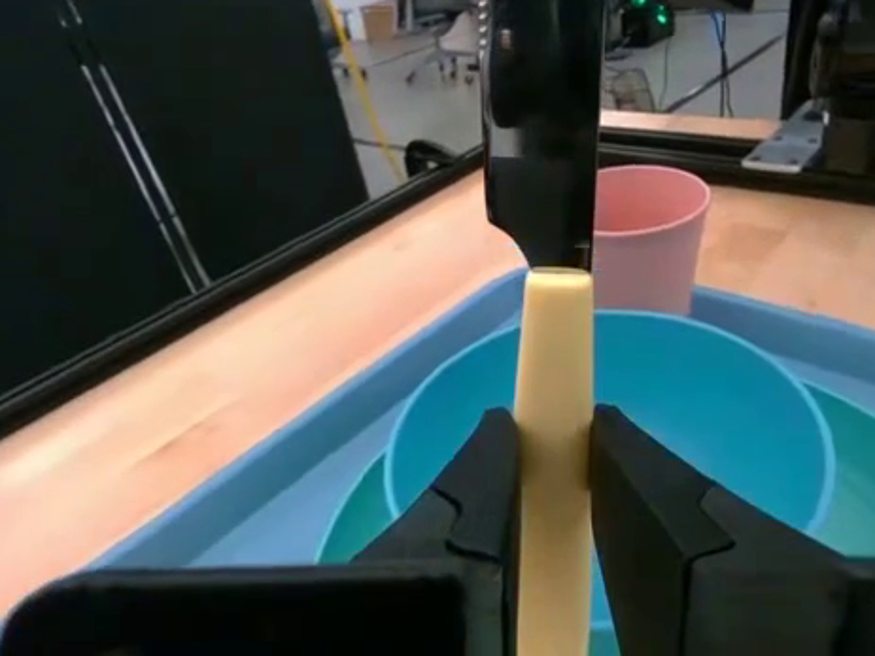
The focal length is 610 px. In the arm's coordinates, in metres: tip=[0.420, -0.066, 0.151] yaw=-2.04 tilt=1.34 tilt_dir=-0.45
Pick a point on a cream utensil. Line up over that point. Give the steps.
Cream utensil: pixel (554, 450)
Where the gripper would land: (545, 428)
Error right in the picture ≈ 0.001 m
Error up in the picture ≈ -0.010 m
Picture right, in the arm's axes = (cos(yaw), sin(yaw)) = (cos(-2.04), sin(-2.04)) = (-0.452, -0.892)
Picture up, in the arm's axes = (-sin(yaw), cos(yaw)) = (0.892, -0.452)
Move = error right × picture right + error up × picture up = 0.001 × (-0.452, -0.892) + (-0.010) × (0.892, -0.452) = (-0.009, 0.004) m
Goal = tip + move = (0.420, -0.066) + (-0.009, 0.004) = (0.411, -0.062) m
Distance to move = √((-0.009)² + 0.004²) = 0.010 m
Lined up already (within 0.02 m)? 0.010 < 0.02, so yes
